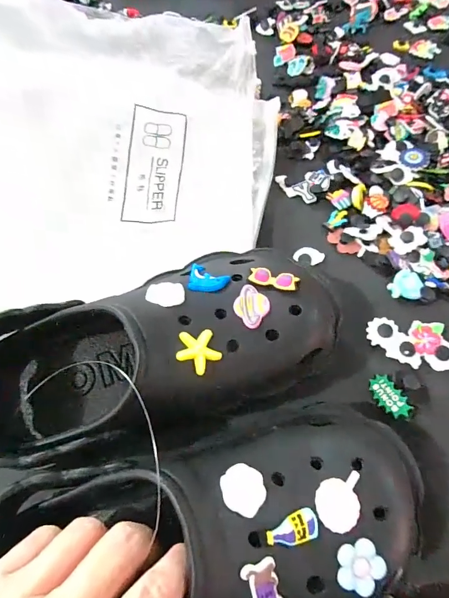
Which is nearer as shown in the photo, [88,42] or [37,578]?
[37,578]

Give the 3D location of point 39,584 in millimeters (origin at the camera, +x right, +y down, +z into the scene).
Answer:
(-72, 111, 145)

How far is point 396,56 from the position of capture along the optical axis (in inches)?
17.96

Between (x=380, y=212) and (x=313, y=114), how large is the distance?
0.517ft

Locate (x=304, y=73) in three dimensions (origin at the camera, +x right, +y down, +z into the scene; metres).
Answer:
(0.098, -0.277, 0.456)

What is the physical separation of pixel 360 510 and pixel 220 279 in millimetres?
149

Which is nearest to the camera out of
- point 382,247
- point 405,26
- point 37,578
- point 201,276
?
point 37,578

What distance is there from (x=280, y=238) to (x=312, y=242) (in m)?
0.03

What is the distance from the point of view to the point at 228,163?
1.153 ft

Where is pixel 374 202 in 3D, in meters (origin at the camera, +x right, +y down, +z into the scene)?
(0.139, -0.089, 0.344)

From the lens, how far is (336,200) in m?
0.36

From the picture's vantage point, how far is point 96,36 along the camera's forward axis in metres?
0.36

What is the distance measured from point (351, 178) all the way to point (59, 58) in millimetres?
304

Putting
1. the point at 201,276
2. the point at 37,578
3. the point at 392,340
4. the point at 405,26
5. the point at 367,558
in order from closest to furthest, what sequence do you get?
1. the point at 37,578
2. the point at 367,558
3. the point at 201,276
4. the point at 392,340
5. the point at 405,26

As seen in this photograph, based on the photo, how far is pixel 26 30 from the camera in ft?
1.12

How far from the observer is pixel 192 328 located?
0.707 ft

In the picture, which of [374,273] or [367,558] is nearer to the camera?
[367,558]

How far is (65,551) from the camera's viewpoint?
0.517ft

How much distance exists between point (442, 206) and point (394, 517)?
272 mm

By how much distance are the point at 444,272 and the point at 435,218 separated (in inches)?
2.04

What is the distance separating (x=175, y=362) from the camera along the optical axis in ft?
0.66

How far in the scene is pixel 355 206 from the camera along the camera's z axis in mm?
346

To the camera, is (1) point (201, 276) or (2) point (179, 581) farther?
(1) point (201, 276)
